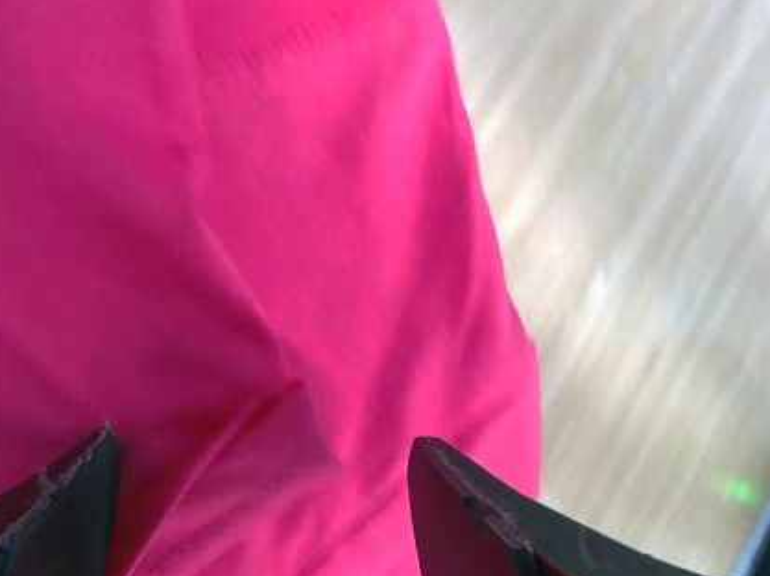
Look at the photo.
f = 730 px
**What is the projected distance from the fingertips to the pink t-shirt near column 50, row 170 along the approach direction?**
2.6 centimetres

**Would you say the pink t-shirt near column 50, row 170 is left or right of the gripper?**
left

